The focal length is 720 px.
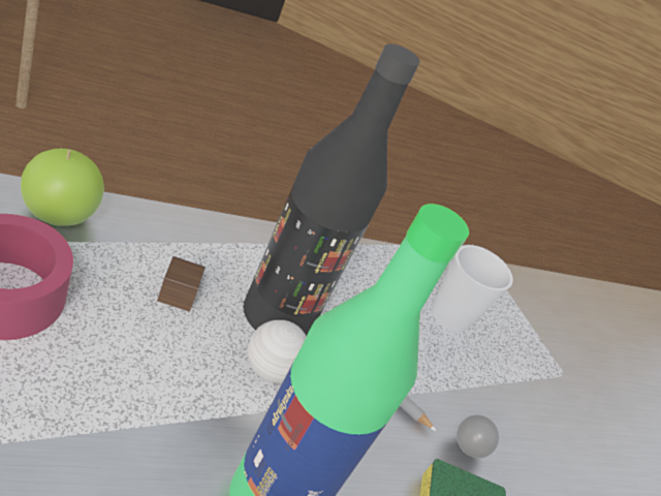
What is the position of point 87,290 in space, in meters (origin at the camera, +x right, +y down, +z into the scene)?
(-0.224, 0.040, 0.666)

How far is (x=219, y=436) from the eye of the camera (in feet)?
1.981

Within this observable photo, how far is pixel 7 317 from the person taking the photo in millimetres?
578

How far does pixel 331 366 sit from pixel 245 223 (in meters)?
0.404

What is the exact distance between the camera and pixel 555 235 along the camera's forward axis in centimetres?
265.3

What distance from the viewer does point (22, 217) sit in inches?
25.05

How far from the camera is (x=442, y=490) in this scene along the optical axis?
0.613 meters

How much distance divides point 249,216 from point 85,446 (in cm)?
154.6

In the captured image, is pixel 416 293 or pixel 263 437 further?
pixel 263 437

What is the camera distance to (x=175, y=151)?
7.147 ft

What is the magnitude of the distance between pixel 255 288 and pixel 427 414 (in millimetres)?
208

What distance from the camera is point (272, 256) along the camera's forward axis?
0.662 metres

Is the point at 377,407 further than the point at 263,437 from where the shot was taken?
No

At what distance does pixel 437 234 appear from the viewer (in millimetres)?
389

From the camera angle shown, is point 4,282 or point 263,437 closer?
point 263,437

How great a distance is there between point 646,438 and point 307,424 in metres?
0.503

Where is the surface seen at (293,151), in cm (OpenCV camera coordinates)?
(-12.3, -32.3, 242.1)
